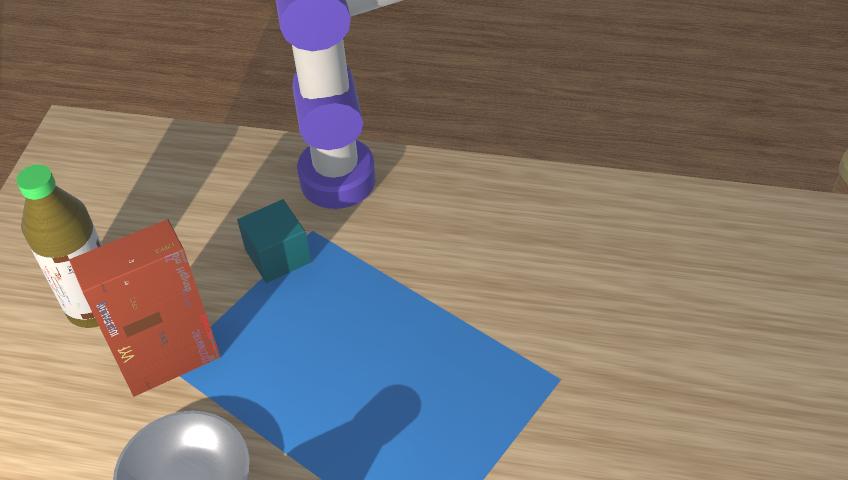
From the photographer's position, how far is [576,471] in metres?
0.904

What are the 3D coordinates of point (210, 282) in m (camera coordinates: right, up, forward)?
(-0.221, -0.044, 1.051)

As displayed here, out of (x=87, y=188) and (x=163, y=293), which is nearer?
(x=163, y=293)

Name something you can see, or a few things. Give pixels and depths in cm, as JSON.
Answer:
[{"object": "bottle", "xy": [57, 238], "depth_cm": 91.6}]

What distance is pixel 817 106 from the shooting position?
2197 millimetres

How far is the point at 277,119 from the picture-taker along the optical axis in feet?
7.290

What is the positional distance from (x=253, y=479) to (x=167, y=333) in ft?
0.503

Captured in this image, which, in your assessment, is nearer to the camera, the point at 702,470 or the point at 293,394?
the point at 702,470

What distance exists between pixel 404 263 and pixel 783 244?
0.396 m

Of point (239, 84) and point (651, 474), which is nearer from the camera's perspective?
point (651, 474)

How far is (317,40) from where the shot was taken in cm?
93.5

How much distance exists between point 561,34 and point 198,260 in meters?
1.505

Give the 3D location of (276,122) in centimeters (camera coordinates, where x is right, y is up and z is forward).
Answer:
(-32.2, 25.6, 221.6)

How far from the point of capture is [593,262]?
1.053 meters

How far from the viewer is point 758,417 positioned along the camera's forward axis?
0.933 metres

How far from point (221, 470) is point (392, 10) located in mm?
1720

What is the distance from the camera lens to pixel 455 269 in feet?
3.452

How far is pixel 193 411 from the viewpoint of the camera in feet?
3.026
